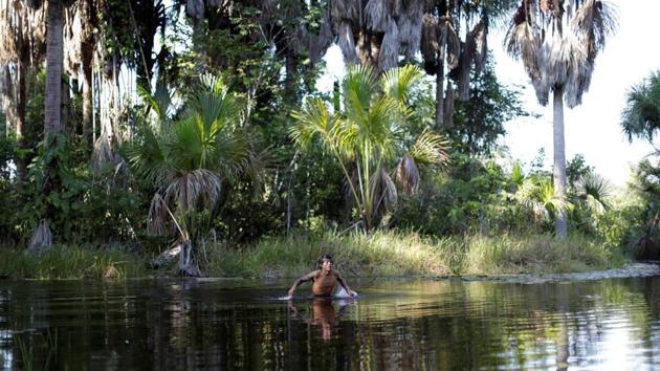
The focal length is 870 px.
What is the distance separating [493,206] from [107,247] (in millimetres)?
10871

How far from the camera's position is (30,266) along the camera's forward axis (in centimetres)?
1952

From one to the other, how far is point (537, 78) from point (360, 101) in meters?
8.33

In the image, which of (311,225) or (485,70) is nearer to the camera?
(311,225)

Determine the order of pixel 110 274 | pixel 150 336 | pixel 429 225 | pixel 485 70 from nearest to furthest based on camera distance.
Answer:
pixel 150 336, pixel 110 274, pixel 429 225, pixel 485 70

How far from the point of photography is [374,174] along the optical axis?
73.3 ft

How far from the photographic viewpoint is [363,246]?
21.0m

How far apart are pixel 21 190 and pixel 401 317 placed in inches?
566

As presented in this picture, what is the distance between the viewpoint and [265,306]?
473 inches

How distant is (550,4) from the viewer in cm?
2766

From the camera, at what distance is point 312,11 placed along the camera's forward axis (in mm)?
25047

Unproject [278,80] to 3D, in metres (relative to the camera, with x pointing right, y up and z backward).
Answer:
(-1.56, 3.17, -26.08)

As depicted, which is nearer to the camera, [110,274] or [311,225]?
[110,274]

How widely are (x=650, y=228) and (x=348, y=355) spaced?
2647cm

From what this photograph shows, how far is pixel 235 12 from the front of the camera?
27.3m

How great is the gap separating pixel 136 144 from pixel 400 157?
7092 mm

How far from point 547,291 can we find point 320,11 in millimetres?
13498

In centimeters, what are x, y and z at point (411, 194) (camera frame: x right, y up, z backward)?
(210, -23, -2242)

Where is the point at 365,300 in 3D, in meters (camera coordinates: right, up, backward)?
(0.53, -1.72, -12.97)

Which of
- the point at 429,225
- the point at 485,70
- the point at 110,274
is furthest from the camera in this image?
the point at 485,70

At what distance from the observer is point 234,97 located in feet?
71.2

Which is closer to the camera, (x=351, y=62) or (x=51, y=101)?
(x=51, y=101)

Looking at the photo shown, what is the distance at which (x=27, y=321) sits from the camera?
32.7 ft
